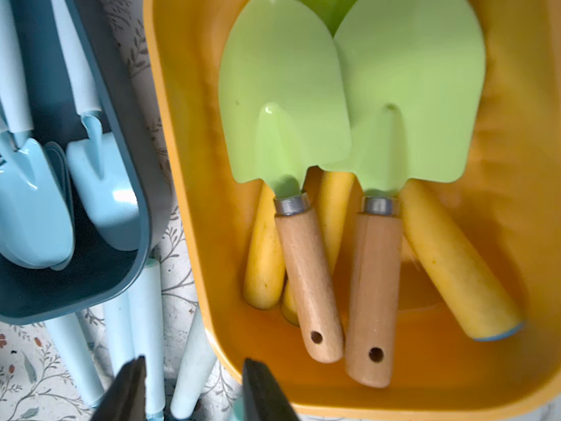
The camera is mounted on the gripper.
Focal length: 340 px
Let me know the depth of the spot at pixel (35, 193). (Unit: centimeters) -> Estimated at 22.0 centimeters.
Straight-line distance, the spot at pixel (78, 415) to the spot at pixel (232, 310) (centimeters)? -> 21.2 centimeters
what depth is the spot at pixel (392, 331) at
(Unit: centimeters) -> Somewhere near 19.1 centimeters.
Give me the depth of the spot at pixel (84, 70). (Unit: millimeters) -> Looks like 201 millimeters.
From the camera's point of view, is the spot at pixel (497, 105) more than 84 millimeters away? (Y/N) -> Y
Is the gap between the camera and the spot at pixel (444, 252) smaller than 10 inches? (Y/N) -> Y
